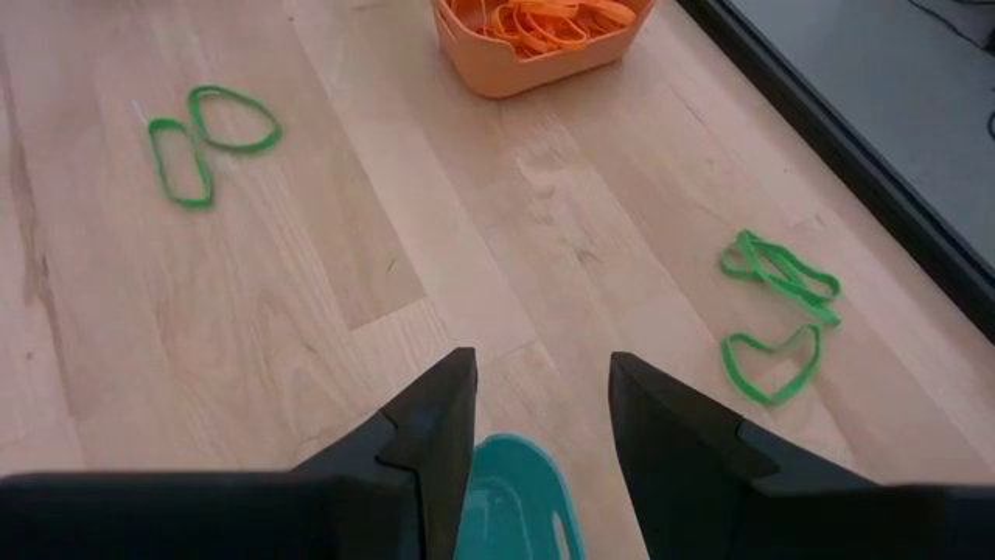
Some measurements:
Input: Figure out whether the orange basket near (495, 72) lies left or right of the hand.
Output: Left
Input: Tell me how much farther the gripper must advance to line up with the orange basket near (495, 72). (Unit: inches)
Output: 10.4 in
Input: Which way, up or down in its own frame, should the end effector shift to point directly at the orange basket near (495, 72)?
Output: Up
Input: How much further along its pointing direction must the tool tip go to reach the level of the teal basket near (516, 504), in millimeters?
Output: 88 mm
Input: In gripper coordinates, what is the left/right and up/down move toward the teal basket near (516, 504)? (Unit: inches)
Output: 0.1 in to the left; 4.9 in down
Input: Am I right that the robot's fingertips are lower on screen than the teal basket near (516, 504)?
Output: No
